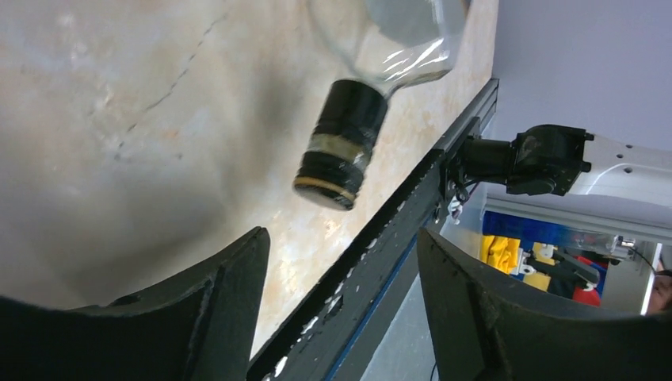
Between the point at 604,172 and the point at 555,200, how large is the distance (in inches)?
17.79

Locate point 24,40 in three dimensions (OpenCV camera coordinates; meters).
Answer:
(-0.079, -0.037, 0.085)

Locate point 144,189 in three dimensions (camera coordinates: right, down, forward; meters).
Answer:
(-0.068, 0.000, 0.117)

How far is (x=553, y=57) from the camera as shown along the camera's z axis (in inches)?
26.13

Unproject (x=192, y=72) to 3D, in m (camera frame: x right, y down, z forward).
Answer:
(-0.054, -0.043, 0.125)

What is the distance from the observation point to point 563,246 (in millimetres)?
835

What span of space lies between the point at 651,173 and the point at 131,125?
50.5 centimetres

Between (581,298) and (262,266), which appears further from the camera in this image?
(581,298)

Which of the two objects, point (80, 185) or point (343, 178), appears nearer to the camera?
point (80, 185)

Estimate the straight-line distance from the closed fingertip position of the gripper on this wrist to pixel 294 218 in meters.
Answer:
0.05

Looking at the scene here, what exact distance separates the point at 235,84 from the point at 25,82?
6.9 centimetres

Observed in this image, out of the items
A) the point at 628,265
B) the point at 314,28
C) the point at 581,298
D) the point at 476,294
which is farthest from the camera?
the point at 581,298

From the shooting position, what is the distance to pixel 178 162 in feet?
0.41

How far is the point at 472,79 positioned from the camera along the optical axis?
51.9 centimetres

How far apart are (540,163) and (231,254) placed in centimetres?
42.0

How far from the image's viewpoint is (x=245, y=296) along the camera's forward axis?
0.366 feet

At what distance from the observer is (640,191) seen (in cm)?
39.9

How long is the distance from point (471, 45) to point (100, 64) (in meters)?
0.48

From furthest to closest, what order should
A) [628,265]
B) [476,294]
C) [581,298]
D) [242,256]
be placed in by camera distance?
1. [581,298]
2. [628,265]
3. [242,256]
4. [476,294]

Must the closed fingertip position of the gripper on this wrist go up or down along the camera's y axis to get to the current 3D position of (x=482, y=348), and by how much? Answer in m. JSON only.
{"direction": "down", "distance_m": 0.017}

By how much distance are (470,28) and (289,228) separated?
1.354ft

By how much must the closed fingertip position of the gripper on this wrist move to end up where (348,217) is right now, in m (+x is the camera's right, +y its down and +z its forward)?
(0.005, 0.000, 0.101)

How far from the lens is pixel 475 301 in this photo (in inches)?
3.31

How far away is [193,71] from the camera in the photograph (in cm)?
12.5

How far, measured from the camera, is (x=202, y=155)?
134mm

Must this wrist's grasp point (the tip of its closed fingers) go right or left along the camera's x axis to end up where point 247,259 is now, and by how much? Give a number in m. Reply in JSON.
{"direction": "left", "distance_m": 0.031}
